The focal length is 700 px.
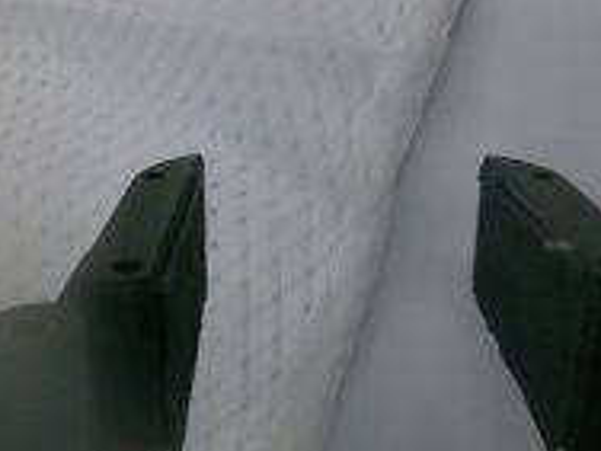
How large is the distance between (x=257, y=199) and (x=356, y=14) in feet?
0.157

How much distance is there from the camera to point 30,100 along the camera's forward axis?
6.56 inches

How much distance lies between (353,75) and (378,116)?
0.012m

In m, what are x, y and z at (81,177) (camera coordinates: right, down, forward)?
(-0.049, -0.011, 0.154)

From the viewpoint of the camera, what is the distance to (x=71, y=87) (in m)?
0.165

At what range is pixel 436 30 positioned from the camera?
14.4cm

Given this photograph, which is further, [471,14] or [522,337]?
[471,14]

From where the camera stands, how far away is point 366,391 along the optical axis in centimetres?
12.5

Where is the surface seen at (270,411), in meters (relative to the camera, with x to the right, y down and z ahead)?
(-0.005, 0.033, 0.125)

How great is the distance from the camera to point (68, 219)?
0.493ft

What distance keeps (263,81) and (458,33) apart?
0.043 meters

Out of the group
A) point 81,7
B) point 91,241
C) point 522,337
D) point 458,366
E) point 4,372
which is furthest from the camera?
point 81,7

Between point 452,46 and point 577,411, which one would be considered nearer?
point 577,411

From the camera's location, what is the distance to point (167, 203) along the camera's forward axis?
88 millimetres

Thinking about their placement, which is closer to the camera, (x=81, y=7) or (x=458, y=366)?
(x=458, y=366)

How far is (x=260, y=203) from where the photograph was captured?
5.54 inches

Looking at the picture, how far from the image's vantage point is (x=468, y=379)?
0.398ft

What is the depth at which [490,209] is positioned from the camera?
0.318 ft

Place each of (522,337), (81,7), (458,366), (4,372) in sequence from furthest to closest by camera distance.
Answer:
(81,7), (458,366), (522,337), (4,372)

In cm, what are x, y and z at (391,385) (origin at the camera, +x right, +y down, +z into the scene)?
(1.6, 2.8, 12.4)

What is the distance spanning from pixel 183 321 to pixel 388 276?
5.7 centimetres

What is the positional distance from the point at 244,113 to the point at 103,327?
0.085 meters
